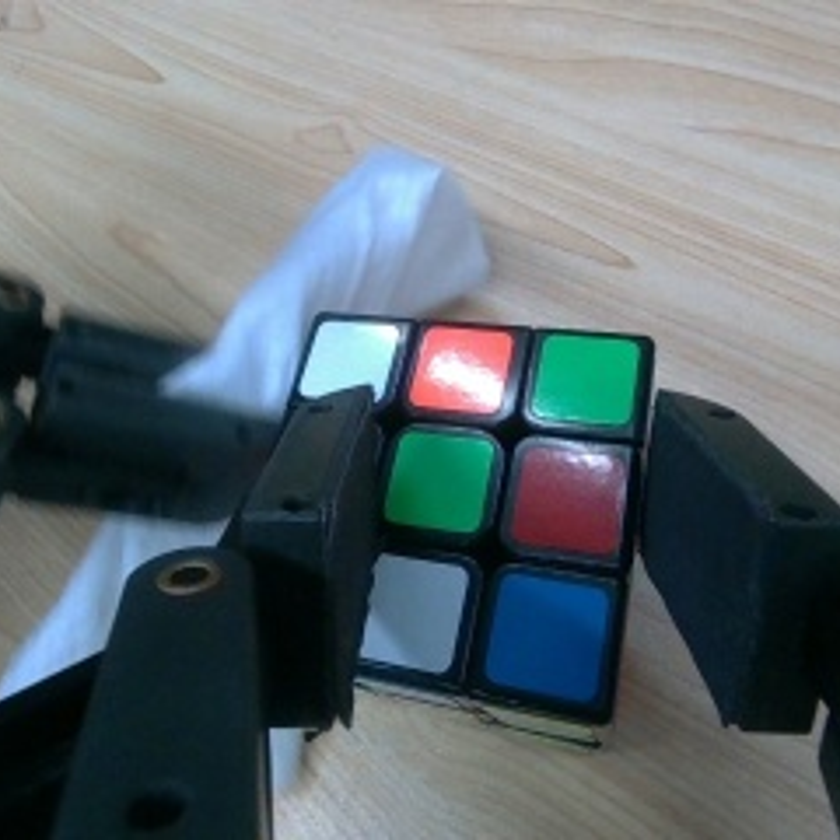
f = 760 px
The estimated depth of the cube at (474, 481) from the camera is 10 centimetres.
